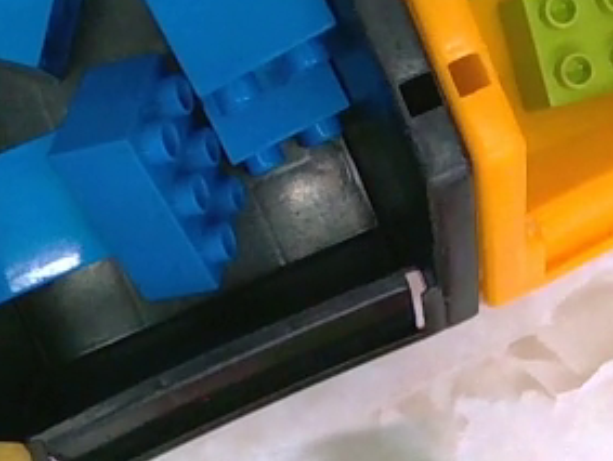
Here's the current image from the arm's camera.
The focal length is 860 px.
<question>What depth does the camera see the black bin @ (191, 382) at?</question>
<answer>It's about 19.4 centimetres away.</answer>
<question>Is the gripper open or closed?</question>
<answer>I can't tell, because the gripper's jaws can't be clearly seen in this photo.</answer>
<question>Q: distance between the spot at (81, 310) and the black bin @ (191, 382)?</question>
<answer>Around 5.2 centimetres, point to point.</answer>
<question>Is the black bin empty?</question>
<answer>No, there are blue toy bricks in it.</answer>
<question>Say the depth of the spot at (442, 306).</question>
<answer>Roughly 19.9 centimetres.</answer>
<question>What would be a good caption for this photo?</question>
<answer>Toy bricks sorted by colour into plastic bins on a pale surface.</answer>
